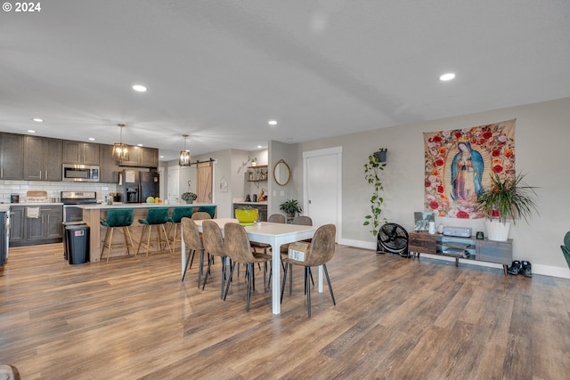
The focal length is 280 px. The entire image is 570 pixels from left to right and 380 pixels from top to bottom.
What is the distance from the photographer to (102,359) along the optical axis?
189cm

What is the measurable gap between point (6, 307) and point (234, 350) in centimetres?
248

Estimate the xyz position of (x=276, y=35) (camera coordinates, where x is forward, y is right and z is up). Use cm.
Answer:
(234, -7, 132)

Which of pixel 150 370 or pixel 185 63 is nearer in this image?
pixel 150 370

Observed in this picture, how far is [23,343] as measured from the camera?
209cm

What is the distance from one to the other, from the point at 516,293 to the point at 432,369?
7.34 ft

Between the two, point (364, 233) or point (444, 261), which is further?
point (364, 233)

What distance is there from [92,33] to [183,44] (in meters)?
0.72

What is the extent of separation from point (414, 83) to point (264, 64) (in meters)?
1.85

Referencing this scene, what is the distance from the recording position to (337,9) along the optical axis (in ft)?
6.61

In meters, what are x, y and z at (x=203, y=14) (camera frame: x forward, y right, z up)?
(2.08, -0.62, 1.33)

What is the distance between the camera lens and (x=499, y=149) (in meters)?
4.30

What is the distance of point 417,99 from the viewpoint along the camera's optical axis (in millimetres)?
3898

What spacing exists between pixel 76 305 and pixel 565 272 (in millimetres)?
6065

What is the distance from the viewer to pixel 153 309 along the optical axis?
272 centimetres

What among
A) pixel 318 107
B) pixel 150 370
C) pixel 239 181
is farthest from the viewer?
pixel 239 181

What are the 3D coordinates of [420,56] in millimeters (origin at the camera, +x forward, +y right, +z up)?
(2705, 1333, 1311)

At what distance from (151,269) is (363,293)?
3097mm

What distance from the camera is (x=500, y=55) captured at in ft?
8.81

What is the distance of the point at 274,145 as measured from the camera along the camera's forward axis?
6.86 m

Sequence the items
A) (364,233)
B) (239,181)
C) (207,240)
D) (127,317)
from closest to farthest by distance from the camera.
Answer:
(127,317) < (207,240) < (364,233) < (239,181)

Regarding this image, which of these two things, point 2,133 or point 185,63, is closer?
point 185,63

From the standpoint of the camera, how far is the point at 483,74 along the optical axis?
3102mm
